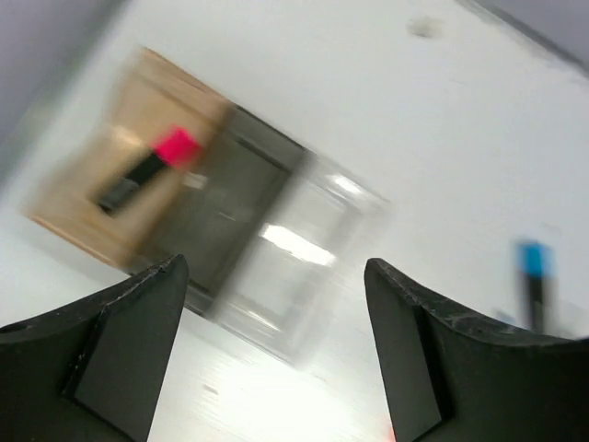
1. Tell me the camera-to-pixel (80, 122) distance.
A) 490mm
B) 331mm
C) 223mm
B)
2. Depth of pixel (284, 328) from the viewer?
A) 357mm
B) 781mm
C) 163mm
A)
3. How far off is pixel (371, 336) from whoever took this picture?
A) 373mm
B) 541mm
A)
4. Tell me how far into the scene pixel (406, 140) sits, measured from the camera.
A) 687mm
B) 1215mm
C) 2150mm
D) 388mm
D)
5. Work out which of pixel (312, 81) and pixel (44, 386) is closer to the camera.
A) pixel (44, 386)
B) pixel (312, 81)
A)
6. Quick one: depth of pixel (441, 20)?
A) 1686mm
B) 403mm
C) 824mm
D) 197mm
B)
